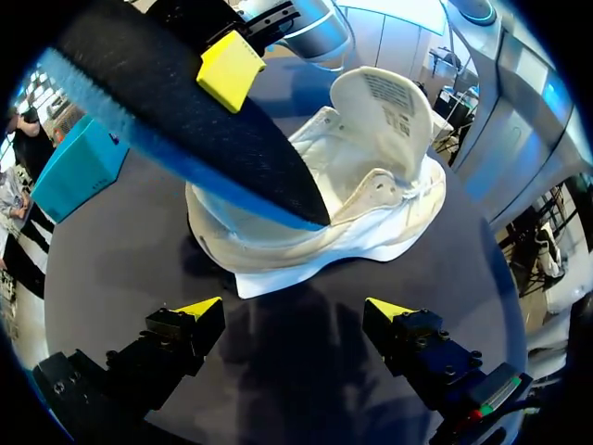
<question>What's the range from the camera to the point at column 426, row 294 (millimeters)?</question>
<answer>175 millimeters</answer>
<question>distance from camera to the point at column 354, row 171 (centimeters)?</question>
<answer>16.6 centimeters</answer>
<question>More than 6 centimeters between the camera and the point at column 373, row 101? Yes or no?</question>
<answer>yes</answer>
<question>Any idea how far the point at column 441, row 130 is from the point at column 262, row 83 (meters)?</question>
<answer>2.027 meters</answer>
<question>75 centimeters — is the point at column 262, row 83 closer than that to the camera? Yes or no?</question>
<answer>yes</answer>
